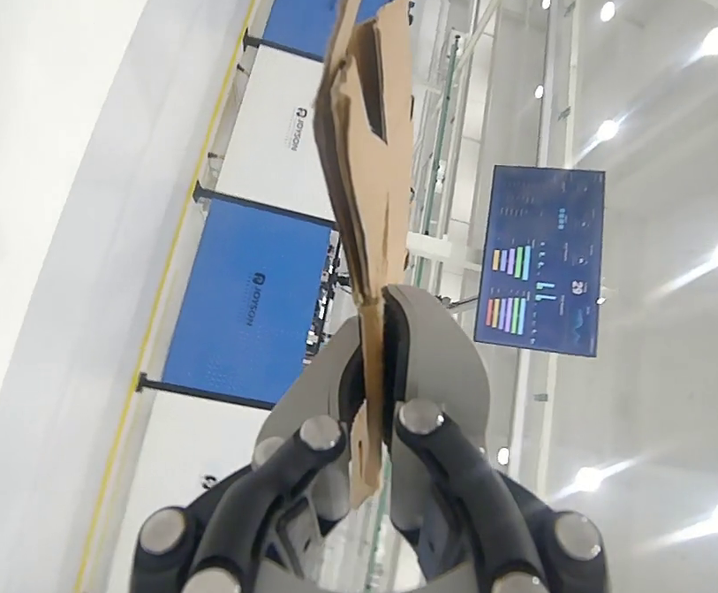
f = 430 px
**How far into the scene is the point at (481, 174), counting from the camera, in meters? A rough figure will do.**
I'd say 5.50 meters.

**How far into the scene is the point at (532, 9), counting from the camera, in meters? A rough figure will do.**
I'd say 5.93 meters.

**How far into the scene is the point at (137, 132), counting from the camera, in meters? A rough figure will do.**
I'd say 2.42 meters.

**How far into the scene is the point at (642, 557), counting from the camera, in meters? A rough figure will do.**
I'd say 3.54 meters.

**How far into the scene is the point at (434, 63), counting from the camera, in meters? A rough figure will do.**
I'd say 5.54 meters.

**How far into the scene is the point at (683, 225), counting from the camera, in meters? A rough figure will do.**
I'd say 4.02 meters.

